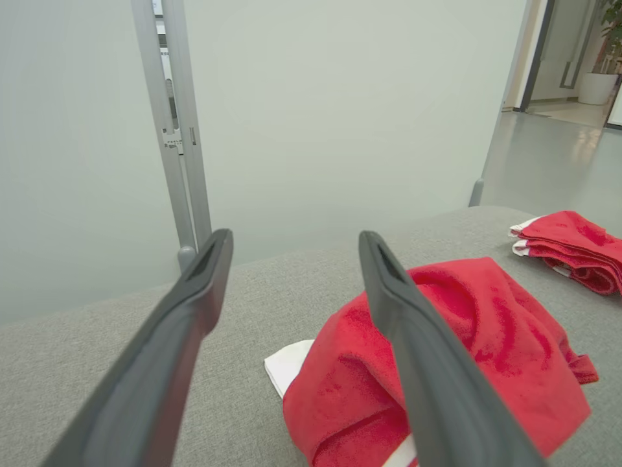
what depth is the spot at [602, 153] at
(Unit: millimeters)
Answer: about 2525 millimeters
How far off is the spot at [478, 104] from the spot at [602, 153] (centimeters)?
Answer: about 233.2 centimeters
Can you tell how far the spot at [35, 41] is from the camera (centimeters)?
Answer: about 43.5 centimeters
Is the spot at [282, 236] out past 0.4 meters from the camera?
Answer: yes
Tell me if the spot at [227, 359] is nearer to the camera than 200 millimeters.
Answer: no
